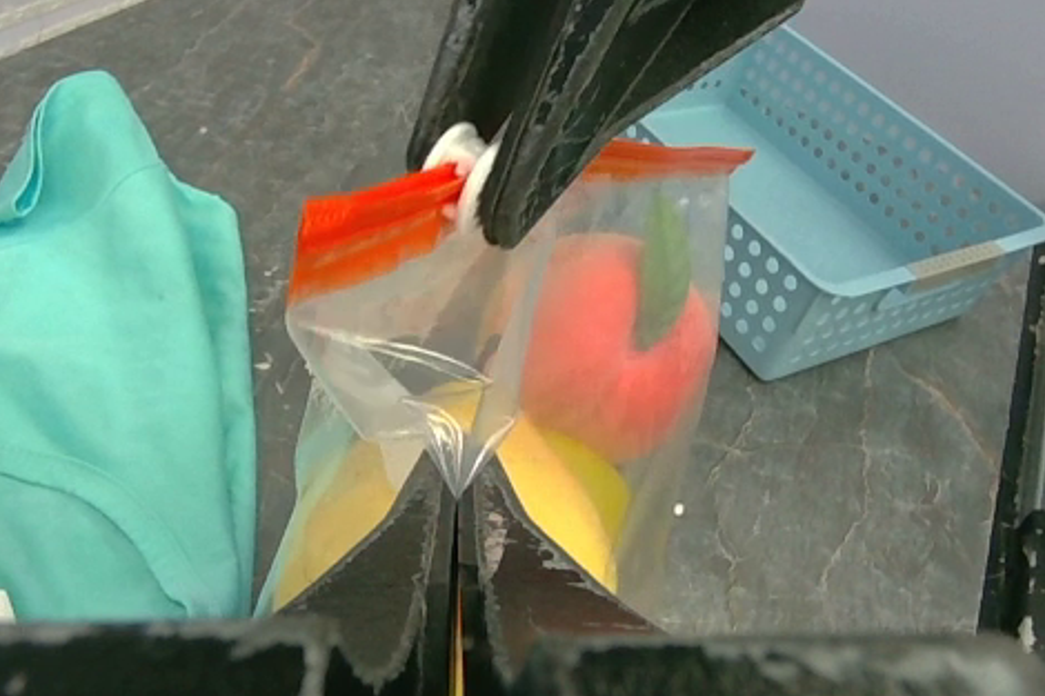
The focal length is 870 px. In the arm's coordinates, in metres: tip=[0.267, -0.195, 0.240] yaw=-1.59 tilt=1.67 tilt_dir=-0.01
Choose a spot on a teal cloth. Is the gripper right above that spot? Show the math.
Teal cloth: at (16, 412)
Going straight down, the gripper lands at: (458, 461)
Gap right in the image ≈ -0.176 m
Gap up in the image ≈ 0.162 m
Image right, in the arm's axes = (cos(yaw), sin(yaw)) = (cos(-1.59), sin(-1.59)) = (-0.019, -1.000)
Image up, in the arm's axes = (-sin(yaw), cos(yaw)) = (1.000, -0.019)
Move = gap right × image right + gap up × image up = -0.176 × (-0.019, -1.000) + 0.162 × (1.000, -0.019) = (0.165, 0.173) m
Target = tip + move = (0.267, -0.195) + (0.165, 0.173) = (0.432, -0.022) m
Length of the move = √(0.165² + 0.173²) = 0.239 m
Lined up (within 0.02 m)? 0.239 ≥ 0.02, so no
